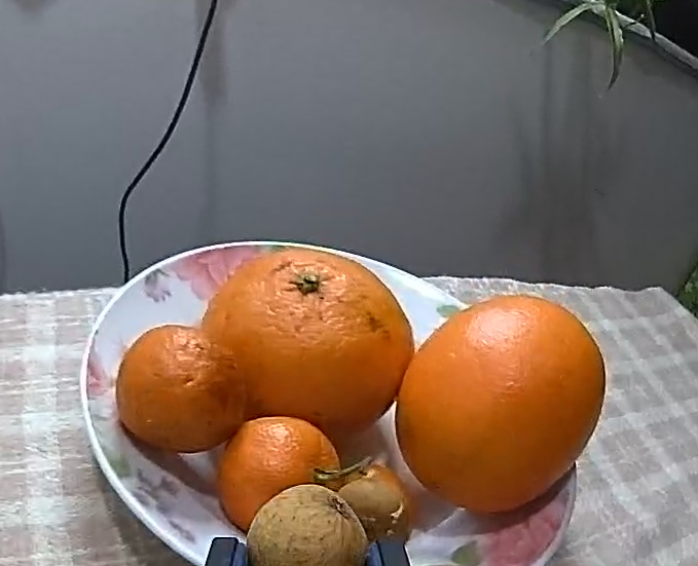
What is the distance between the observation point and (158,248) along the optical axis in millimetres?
481

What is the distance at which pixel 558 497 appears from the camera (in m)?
0.200

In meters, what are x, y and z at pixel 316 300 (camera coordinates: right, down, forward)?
(-0.010, 0.005, 0.200)

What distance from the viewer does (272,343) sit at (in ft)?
0.627

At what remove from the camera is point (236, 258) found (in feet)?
0.875

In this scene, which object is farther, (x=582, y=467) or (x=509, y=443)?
(x=582, y=467)

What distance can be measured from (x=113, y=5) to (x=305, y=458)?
328 mm

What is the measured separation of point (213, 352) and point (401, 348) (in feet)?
0.212

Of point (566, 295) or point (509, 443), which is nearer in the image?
point (509, 443)

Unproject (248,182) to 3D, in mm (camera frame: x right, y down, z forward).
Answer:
(-77, -79, 483)

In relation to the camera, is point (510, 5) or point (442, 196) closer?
point (510, 5)

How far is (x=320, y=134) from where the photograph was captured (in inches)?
18.96

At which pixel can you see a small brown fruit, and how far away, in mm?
[308,551], 109 mm

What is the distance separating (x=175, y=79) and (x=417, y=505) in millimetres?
329

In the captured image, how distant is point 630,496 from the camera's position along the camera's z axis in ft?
0.857

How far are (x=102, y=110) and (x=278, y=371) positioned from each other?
295mm

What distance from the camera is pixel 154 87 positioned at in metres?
0.408

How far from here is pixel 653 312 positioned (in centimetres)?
43.4
